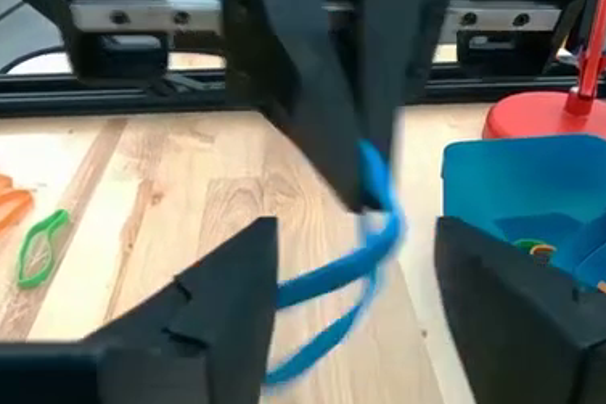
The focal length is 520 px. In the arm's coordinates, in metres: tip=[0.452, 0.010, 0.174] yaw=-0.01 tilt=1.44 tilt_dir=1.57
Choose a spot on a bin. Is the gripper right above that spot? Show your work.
Bin: at (592, 242)
Going straight down, the gripper lands at: (354, 259)
Offset right in the image ≈ 0.175 m
Offset up in the image ≈ 0.186 m
Image right, in the arm's axes = (cos(yaw), sin(yaw)) = (cos(-0.01), sin(-0.01)) = (1.000, -0.010)
Image up, in the arm's axes = (-sin(yaw), cos(yaw)) = (0.010, 1.000)
Move = offset right × image right + offset up × image up = 0.175 × (1.000, -0.010) + 0.186 × (0.010, 1.000) = (0.177, 0.184) m
New position = tip + move = (0.452, 0.010) + (0.177, 0.184) = (0.629, 0.194) m
Length of the move = √(0.177² + 0.184²) = 0.255 m
Lined up (within 0.02 m)? 0.255 ≥ 0.02, so no
